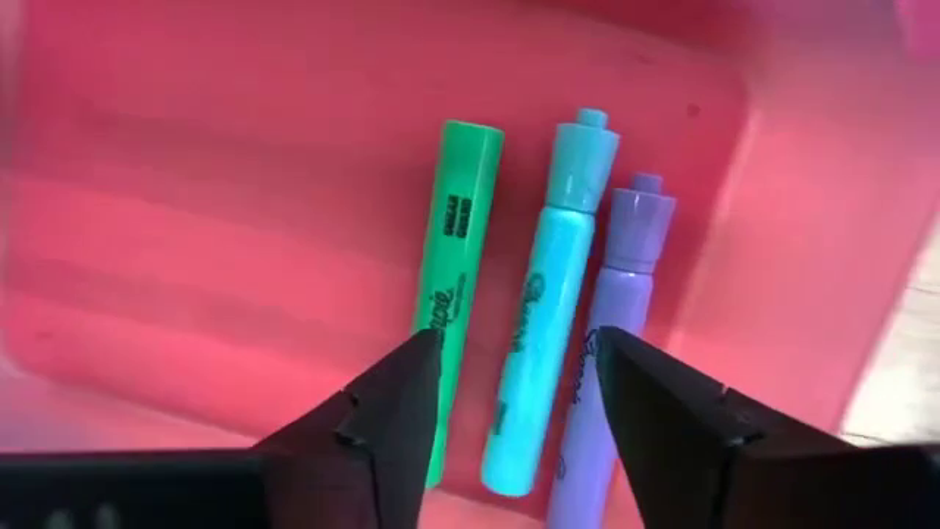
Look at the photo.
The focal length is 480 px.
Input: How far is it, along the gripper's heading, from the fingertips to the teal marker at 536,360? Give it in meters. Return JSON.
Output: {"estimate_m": 0.028}
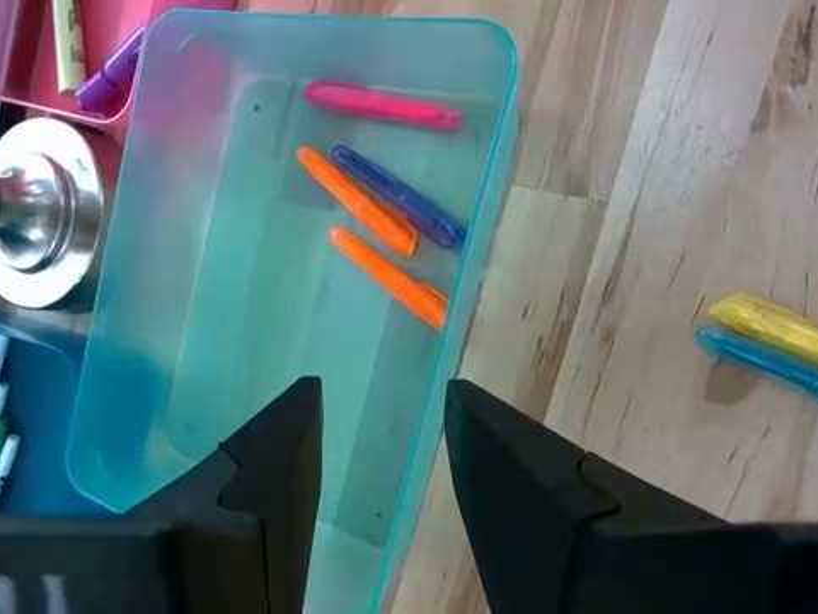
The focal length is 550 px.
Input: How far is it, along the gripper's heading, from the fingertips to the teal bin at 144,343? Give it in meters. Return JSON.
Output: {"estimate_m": 0.203}
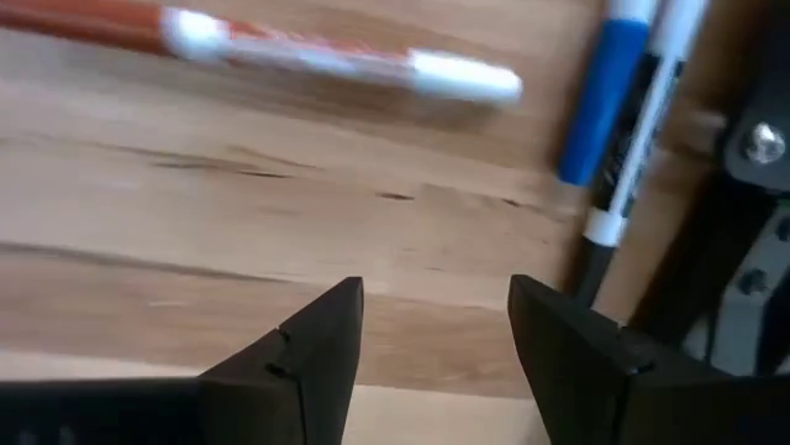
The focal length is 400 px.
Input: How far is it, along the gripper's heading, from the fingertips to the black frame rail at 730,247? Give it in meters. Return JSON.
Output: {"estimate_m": 0.025}
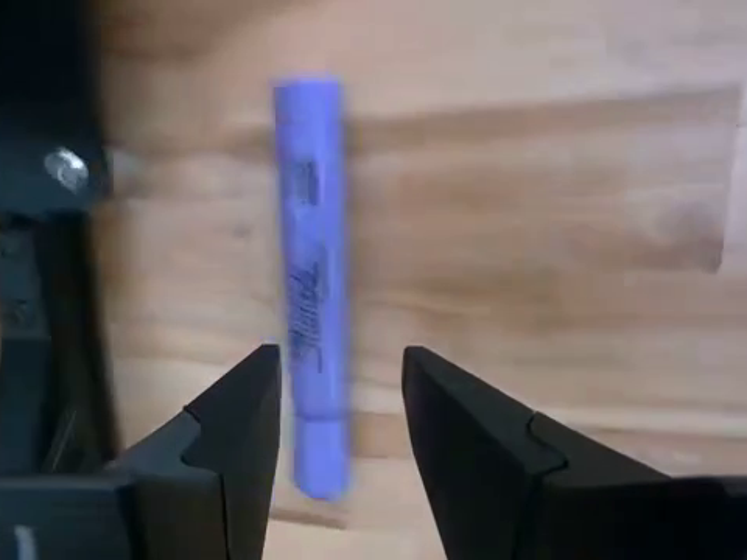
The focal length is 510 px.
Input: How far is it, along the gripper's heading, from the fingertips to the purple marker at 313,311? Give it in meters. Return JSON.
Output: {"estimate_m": 0.030}
